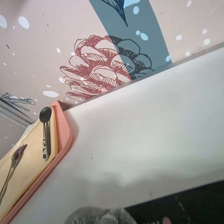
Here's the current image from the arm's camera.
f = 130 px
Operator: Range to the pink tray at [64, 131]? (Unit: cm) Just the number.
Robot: 29.5
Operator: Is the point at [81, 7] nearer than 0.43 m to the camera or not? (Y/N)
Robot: Y.
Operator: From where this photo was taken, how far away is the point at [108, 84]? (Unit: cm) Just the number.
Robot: 33.0
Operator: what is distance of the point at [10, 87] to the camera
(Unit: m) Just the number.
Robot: 0.426
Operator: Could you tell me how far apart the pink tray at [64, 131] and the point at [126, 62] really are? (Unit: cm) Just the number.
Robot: 20.7
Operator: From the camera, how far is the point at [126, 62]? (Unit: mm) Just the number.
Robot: 279
